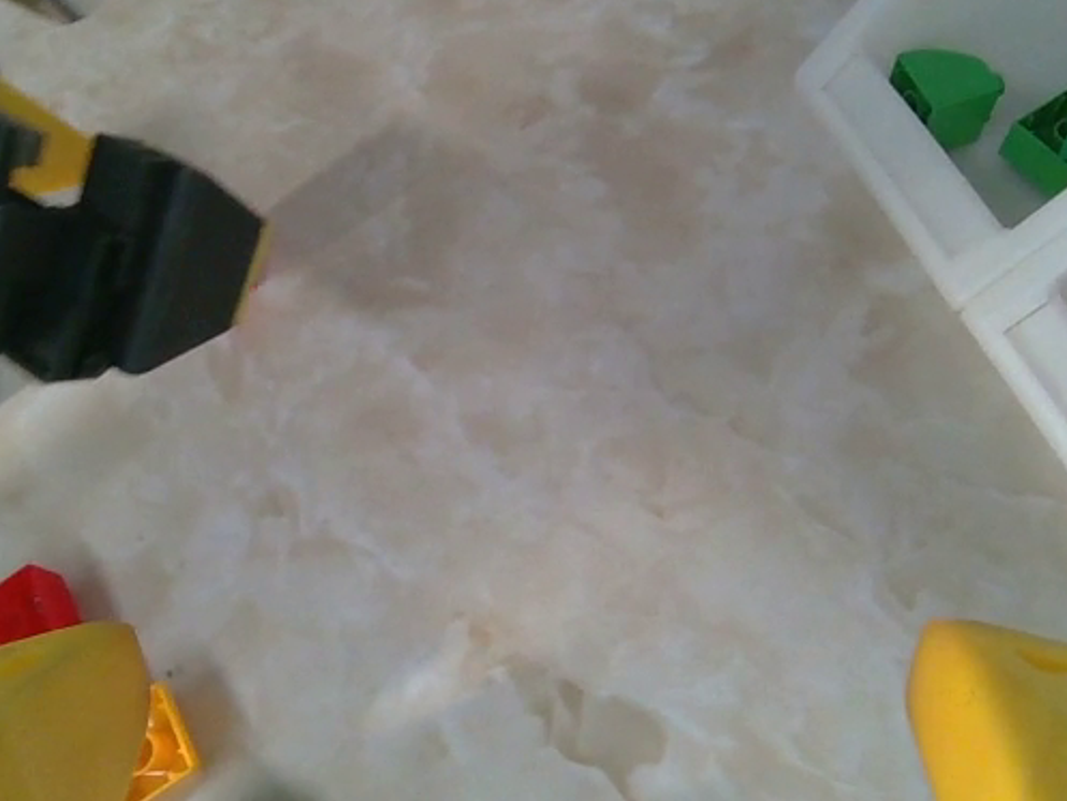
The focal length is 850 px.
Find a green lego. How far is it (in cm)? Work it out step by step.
Location: (949, 89)
Edge pixels: (912, 52), (985, 125)
Size in pixels = sqrt((985 - 912)^2 + (125 - 52)^2) = 103 px
Actual size ≈ 4.2 cm
Distance from the camera = focal length * actual size / size in pixels = 850 * 4.2 / 103 = 34.7 cm
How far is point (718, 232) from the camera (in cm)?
35.4
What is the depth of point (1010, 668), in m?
0.078
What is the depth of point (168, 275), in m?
0.223
